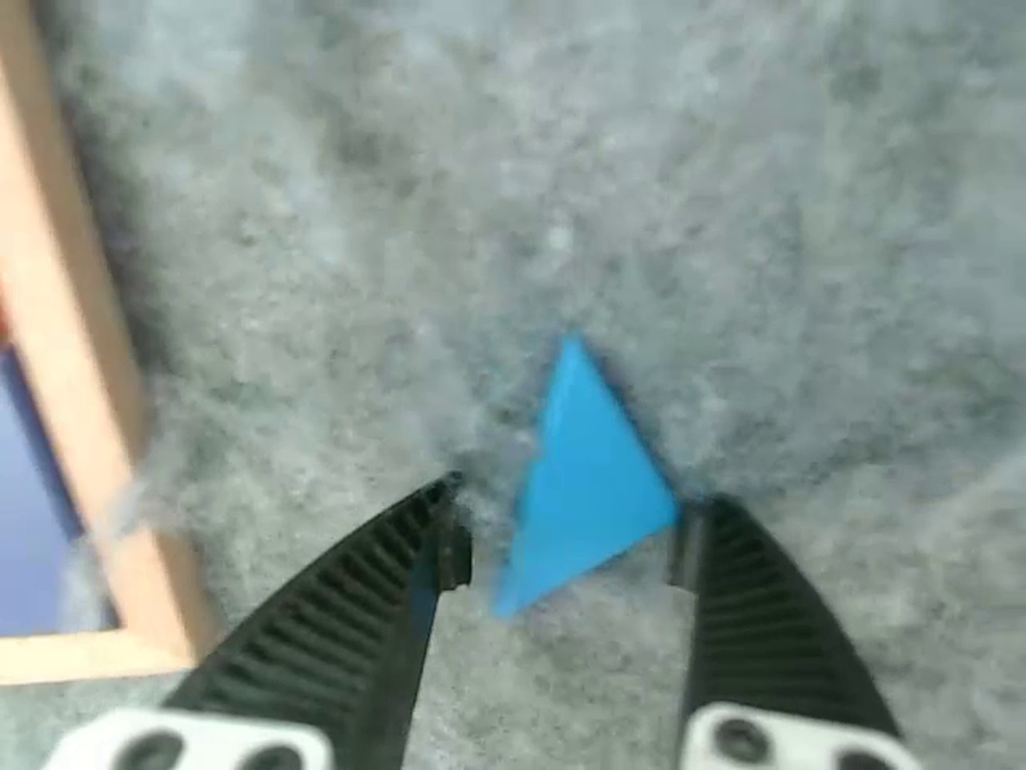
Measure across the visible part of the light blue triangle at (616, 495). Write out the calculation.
Real size ≈ 2.5 cm
Edges: (529, 473), (675, 510)
Size in the image = sqrt((675 - 529)^2 + (510 - 473)^2) = 151 px
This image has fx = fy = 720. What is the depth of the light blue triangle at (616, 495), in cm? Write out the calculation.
Distance from the camera = focal length * real size / size in the image = 720 * 2.5 / 151 = 11.9 cm
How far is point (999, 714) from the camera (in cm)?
13.4
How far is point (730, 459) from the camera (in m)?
0.114
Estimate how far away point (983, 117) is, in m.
0.093
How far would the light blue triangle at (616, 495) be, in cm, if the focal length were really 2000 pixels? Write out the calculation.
Distance from the camera = focal length * real size / size in the image = 2000 * 2.5 / 151 = 33.1 cm
